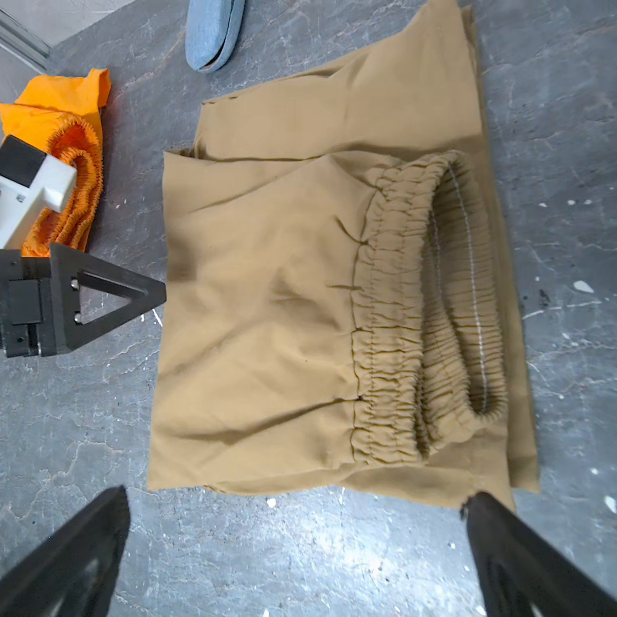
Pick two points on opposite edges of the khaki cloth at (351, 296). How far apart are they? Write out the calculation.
True span ≈ 30.1 cm
Edges: (342, 485), (365, 48)
Span in the image = √((365 - 342)² + (485 - 48)²) = 438 px
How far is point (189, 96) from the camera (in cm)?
37.9
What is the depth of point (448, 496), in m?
0.202
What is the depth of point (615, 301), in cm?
18.4
